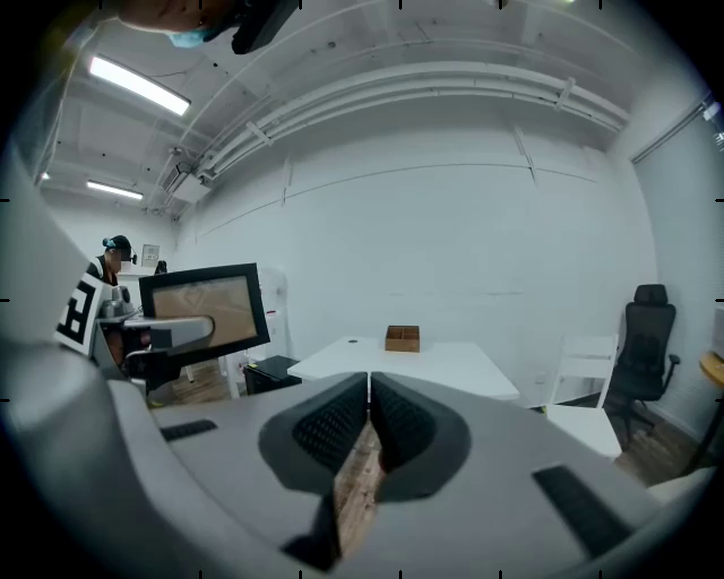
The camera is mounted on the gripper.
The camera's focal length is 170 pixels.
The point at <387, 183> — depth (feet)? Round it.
5
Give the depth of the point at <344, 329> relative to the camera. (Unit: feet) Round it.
5
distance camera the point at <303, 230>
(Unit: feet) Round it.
5
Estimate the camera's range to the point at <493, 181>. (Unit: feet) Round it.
4
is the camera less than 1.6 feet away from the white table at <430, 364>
no
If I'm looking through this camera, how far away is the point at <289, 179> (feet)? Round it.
6
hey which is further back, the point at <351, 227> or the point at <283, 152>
point at <283, 152>
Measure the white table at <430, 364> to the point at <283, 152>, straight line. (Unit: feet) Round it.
10
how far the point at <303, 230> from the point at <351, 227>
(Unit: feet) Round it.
2
